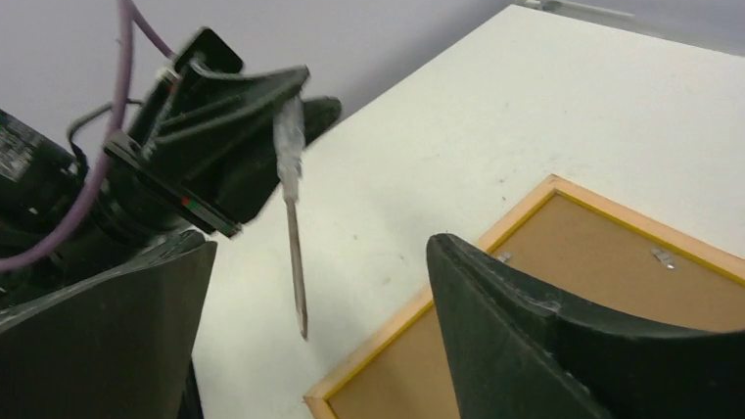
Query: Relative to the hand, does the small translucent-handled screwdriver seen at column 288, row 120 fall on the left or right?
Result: left
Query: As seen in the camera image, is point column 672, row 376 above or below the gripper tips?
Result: below
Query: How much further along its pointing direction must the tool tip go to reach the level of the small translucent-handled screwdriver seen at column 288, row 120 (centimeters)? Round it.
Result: 6
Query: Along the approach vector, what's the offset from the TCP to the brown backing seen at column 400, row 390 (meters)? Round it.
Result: 0.02
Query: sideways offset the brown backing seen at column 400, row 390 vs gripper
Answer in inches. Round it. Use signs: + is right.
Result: +3
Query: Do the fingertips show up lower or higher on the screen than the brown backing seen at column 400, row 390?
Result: higher
